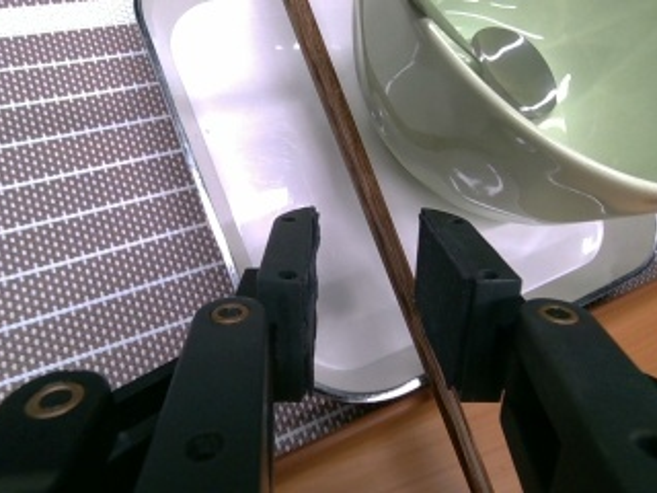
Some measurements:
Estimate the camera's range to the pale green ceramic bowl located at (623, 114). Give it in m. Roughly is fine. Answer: 0.15 metres
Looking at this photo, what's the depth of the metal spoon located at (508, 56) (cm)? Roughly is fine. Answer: 16 centimetres
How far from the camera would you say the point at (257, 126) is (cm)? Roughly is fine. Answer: 14 centimetres
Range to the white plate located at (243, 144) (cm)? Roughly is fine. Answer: 14 centimetres
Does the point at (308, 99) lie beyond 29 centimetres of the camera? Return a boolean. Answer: false
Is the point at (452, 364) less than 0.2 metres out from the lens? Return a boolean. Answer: true
